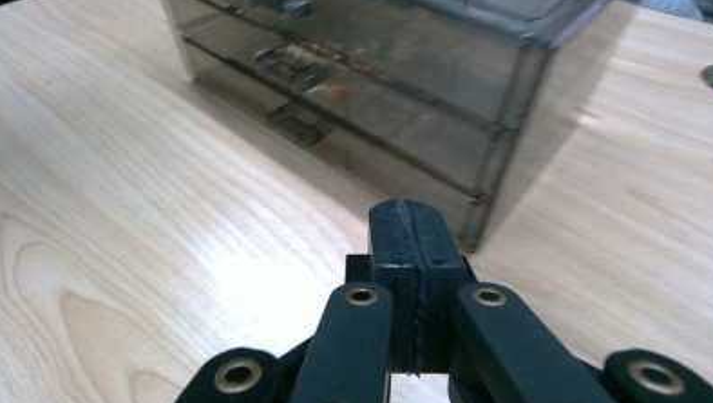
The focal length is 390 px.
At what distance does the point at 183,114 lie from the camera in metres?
0.263

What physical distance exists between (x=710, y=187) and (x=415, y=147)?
17.3cm

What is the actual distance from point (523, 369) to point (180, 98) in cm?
28.2

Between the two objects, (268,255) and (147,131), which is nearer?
(268,255)

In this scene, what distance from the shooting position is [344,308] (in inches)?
2.63

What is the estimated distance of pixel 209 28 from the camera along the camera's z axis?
229mm

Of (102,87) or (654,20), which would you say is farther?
(654,20)

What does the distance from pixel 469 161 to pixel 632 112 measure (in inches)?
6.87

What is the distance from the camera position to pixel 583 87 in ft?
0.613

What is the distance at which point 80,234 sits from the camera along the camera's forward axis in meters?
0.201

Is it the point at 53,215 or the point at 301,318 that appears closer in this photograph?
the point at 301,318

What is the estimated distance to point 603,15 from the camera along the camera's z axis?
0.137 m

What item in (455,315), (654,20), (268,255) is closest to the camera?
(455,315)

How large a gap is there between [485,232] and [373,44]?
0.304ft

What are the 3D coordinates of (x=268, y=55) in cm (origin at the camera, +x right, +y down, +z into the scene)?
(-4.4, -7.5, 20.2)

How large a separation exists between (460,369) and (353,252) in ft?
0.391

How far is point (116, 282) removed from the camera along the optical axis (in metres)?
0.182

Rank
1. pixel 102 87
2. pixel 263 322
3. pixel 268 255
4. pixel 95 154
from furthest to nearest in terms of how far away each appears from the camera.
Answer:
1. pixel 102 87
2. pixel 95 154
3. pixel 268 255
4. pixel 263 322

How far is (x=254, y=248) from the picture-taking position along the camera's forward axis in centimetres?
19.2

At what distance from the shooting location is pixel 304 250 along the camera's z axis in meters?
0.190

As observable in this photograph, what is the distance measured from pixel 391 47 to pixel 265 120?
122mm

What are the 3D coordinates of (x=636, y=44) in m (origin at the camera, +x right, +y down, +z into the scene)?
(0.223, -0.126, 0.307)

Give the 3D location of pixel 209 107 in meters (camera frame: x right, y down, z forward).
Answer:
(-0.099, -0.063, 0.267)
